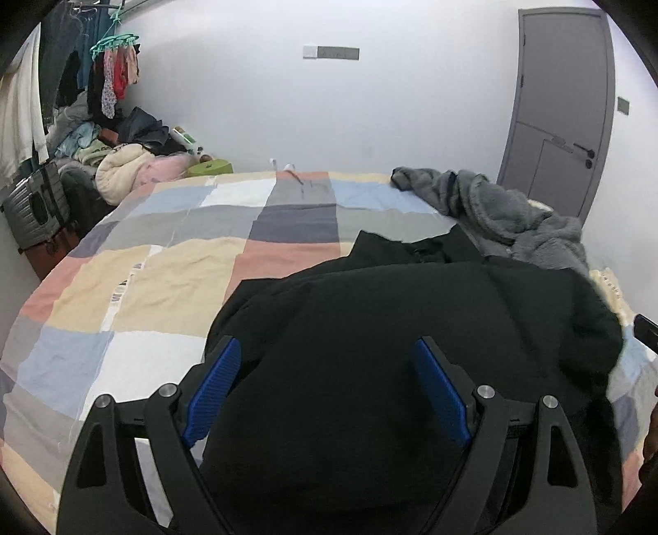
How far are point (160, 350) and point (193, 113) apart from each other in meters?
1.620

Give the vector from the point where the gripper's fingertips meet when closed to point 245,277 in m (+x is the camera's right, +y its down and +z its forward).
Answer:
(-0.129, -0.025, 0.261)

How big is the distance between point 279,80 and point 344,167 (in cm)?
72.6

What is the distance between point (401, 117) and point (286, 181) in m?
1.143

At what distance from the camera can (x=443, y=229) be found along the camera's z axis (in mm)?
534

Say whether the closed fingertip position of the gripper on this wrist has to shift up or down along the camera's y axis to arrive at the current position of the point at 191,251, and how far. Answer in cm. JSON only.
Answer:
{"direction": "up", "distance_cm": 7.3}

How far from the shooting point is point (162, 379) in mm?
242

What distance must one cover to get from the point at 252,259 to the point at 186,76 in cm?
157.2

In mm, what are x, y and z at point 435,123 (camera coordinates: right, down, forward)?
(728, -982, 1353)

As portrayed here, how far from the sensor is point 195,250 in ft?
1.418

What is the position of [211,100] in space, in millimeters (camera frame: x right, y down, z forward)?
(-724, -1081, 1201)

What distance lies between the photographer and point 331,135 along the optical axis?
1.432m

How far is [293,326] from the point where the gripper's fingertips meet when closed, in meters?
0.026

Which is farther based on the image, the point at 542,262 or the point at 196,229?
the point at 196,229

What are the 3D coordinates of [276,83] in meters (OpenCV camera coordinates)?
(-0.294, -1.128, 1.190)

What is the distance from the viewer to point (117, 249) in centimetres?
43.0

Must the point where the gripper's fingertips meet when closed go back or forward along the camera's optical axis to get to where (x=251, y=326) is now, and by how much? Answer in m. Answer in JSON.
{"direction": "forward", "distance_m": 0.031}

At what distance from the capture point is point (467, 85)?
113.9cm

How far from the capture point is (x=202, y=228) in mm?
490

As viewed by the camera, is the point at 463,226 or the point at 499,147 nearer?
the point at 463,226

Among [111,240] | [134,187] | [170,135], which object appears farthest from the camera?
[170,135]

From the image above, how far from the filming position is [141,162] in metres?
1.061

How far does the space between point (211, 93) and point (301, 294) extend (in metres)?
1.670

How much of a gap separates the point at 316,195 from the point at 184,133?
1347 millimetres

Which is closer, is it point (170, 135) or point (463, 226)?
point (463, 226)

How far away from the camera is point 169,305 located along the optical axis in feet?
1.092

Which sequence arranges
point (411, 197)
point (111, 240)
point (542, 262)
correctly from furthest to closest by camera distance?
point (411, 197)
point (111, 240)
point (542, 262)
